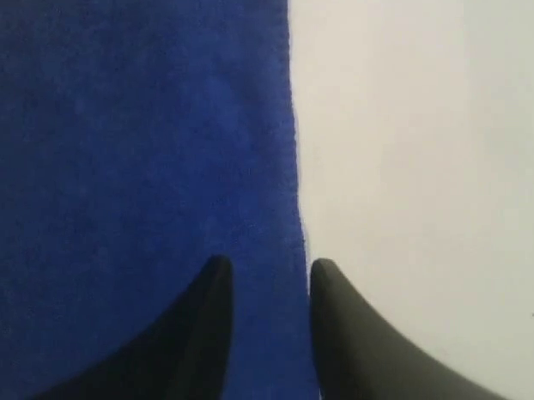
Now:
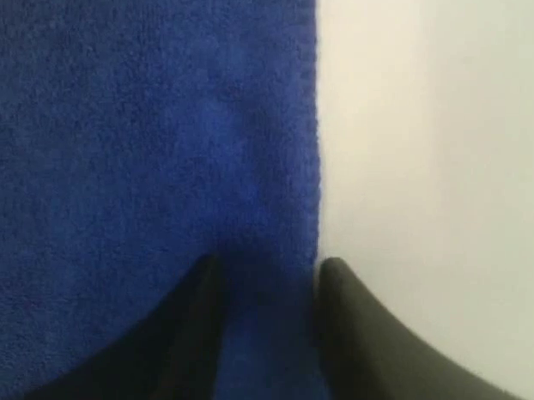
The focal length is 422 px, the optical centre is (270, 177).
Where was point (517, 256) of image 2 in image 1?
[417, 196]
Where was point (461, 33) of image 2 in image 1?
[375, 45]
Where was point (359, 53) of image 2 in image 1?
[308, 59]
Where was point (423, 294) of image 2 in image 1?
[355, 224]
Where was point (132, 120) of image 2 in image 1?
[154, 104]
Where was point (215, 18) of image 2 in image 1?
[210, 35]
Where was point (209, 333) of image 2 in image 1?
on the gripper
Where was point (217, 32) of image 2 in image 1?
[212, 44]
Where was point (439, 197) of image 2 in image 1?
[364, 157]
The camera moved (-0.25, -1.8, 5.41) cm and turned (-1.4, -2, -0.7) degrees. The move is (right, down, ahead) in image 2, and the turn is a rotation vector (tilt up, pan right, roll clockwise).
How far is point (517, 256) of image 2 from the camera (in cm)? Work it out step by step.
In image 1: (417, 196)
Lens distortion: small
Without the rotation = (417, 196) rotated by (1.4, 2, 0.7) degrees = (433, 188)
Shift in x = 433 − 517 = -84 px
Pixels from centre = 433 − 270 = 163 px
Depth = (focal length × move right − pixels from centre × move ahead) ÷ shift = (422 × (-0.25) − 163 × 5.41) ÷ (-84) = (-105.5 − 881.83) ÷ (-84) = -987.33 ÷ (-84) = 11.8 cm
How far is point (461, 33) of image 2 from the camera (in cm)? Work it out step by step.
In image 1: (375, 45)
Lens distortion: small
Without the rotation = (375, 45) rotated by (1.4, 2, 0.7) degrees = (393, 34)
Shift in x = 393 − 461 = -68 px
Pixels from centre = 393 − 270 = 123 px
Depth = (focal length × move right − pixels from centre × move ahead) ÷ shift = (422 × (-0.25) − 123 × 5.41) ÷ (-68) = (-105.5 − 665.43) ÷ (-68) = -770.93 ÷ (-68) = 11.3 cm
